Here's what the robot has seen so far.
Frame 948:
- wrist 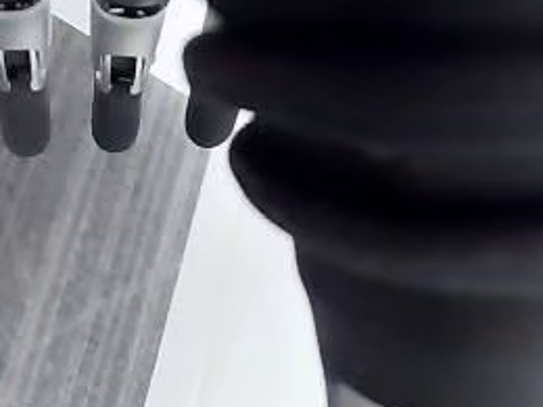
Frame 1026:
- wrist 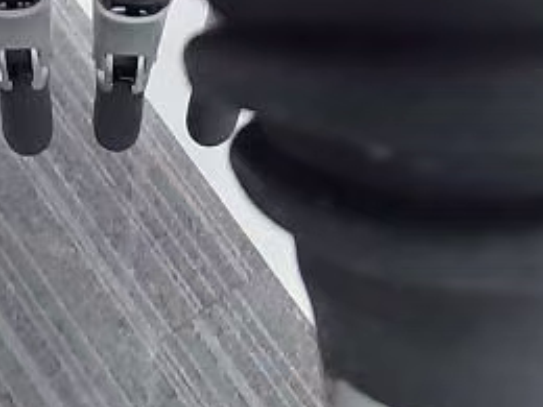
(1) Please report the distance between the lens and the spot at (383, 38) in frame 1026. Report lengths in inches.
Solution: approximately 2.1 inches
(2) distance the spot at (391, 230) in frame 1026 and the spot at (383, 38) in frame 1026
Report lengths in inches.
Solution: approximately 0.7 inches
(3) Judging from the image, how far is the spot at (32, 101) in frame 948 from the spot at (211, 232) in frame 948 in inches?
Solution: approximately 22.4 inches
